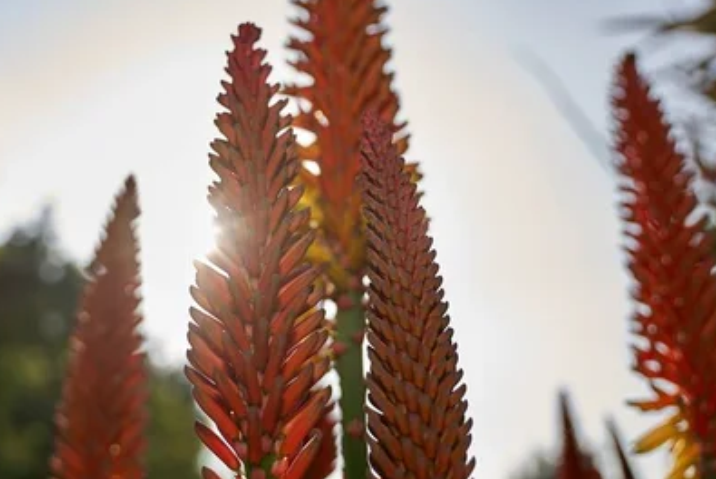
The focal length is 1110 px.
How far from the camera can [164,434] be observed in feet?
111

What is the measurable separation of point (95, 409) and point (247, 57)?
478mm

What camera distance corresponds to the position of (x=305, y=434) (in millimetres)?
778

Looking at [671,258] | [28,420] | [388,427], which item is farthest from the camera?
[28,420]

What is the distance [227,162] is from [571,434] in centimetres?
75

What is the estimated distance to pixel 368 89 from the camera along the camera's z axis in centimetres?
103

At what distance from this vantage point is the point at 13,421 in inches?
1423

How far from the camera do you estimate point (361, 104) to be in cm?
103

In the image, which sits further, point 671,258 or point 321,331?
point 671,258

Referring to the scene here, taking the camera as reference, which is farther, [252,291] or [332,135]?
[332,135]

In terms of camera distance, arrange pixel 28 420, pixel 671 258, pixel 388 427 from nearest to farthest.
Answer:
pixel 388 427
pixel 671 258
pixel 28 420

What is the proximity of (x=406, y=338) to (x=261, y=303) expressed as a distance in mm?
100

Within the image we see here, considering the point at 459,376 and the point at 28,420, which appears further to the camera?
the point at 28,420

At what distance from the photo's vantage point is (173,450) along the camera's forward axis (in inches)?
1332

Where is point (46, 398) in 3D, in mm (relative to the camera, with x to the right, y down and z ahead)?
(-10271, 5225, 36542)

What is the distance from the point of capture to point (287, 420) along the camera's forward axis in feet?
2.51

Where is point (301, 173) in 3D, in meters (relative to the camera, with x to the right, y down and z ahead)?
(-0.05, -0.06, 1.04)

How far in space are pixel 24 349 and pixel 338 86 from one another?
132 ft

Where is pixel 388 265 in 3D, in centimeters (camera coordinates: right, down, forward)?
(2, 2, 75)

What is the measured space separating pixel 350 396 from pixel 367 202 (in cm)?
26

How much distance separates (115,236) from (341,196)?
0.29 metres

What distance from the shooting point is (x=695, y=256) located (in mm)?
1008

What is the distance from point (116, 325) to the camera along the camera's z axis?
115 cm
